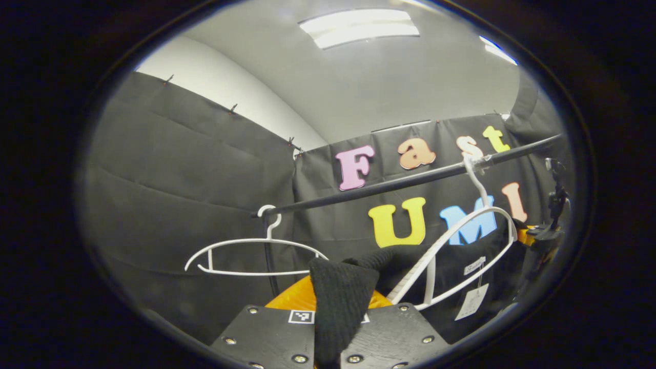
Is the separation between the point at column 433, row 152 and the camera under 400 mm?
No
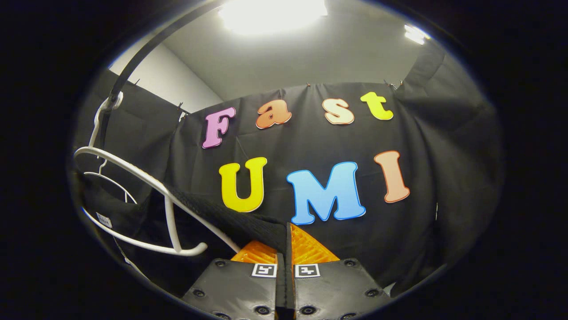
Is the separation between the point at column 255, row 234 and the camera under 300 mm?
Yes
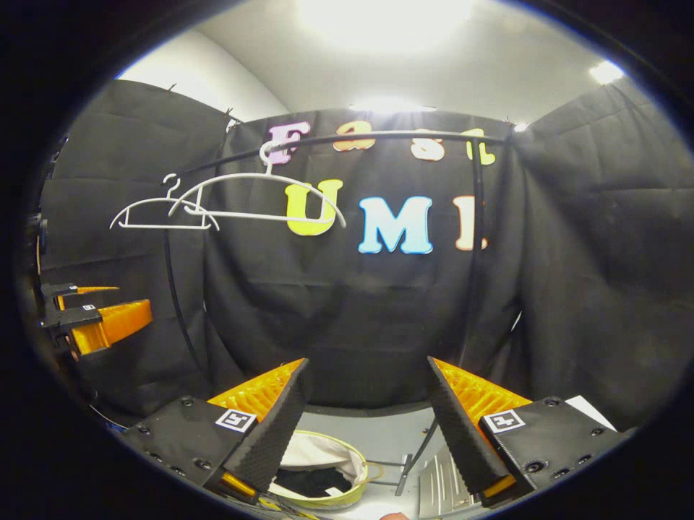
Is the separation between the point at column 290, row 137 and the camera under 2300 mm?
Yes
